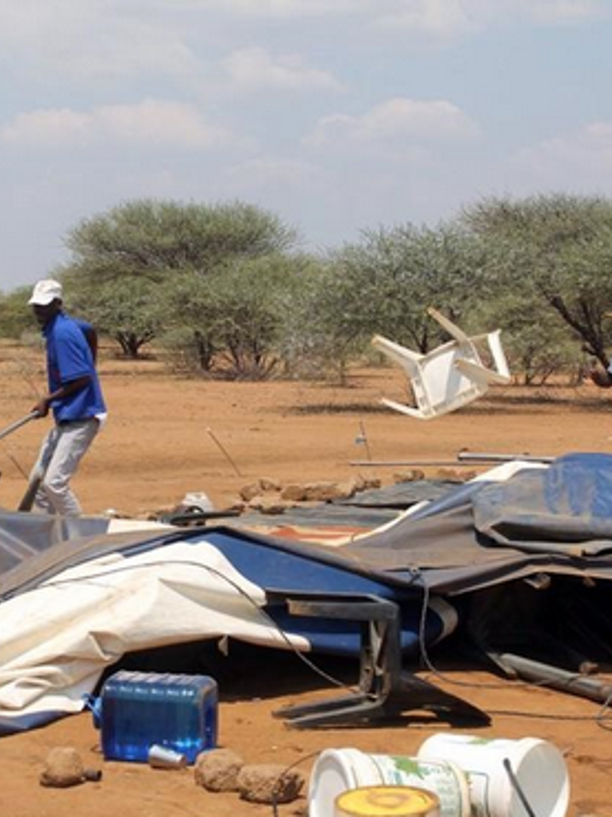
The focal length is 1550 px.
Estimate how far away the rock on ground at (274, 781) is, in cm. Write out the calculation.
Endpoints: (236, 783), (304, 783)
Actual size ≈ 21.7 cm
Apparent size = 304 − 236 = 68 px
Depth = focal length × actual size / apparent size = 1550 × 21.7 / 68 = 494.6 cm
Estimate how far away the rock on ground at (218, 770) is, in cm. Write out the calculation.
Endpoints: (193, 767), (242, 767)
Actual size ≈ 16.5 cm
Apparent size = 242 − 193 = 49 px
Depth = focal length × actual size / apparent size = 1550 × 16.5 / 49 = 521.9 cm
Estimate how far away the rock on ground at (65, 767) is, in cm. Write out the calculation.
Endpoints: (41, 767), (86, 767)
Actual size ≈ 15.0 cm
Apparent size = 86 − 41 = 45 px
Depth = focal length × actual size / apparent size = 1550 × 15.0 / 45 = 516.7 cm
